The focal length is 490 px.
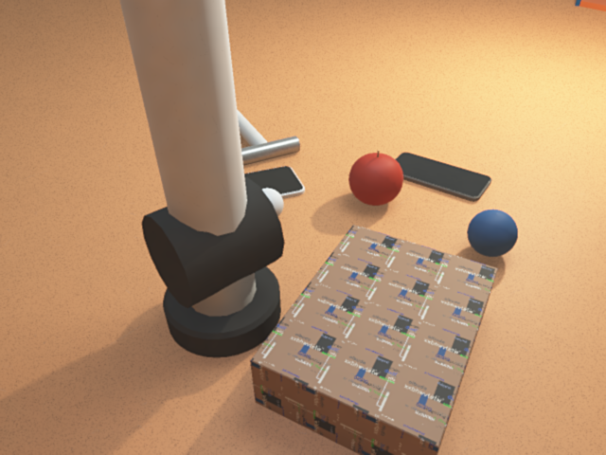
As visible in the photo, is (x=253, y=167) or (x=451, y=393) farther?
(x=253, y=167)

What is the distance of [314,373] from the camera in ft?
1.267

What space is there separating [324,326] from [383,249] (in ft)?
0.401

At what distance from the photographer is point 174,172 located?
37.7cm

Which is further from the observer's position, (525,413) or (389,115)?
(389,115)

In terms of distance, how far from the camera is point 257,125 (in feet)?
2.887

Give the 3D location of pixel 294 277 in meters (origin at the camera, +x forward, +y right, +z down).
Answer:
(0.563, -0.009, 0.058)

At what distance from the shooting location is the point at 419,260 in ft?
1.615

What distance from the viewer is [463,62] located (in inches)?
44.62

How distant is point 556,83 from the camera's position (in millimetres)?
1021

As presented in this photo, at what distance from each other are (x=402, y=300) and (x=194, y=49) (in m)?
0.277

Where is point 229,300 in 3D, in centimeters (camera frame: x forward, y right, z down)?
(46.1, -7.0, 6.9)

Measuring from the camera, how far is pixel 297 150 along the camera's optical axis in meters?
0.787

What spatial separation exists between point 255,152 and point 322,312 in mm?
383

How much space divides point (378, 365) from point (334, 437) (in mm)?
71

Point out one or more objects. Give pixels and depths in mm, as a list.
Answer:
- box (376,345): 408 mm
- ball (492,232): 552 mm
- phone (443,176): 718 mm

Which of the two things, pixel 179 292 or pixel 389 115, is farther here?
pixel 389 115

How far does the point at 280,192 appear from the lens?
2.261 ft
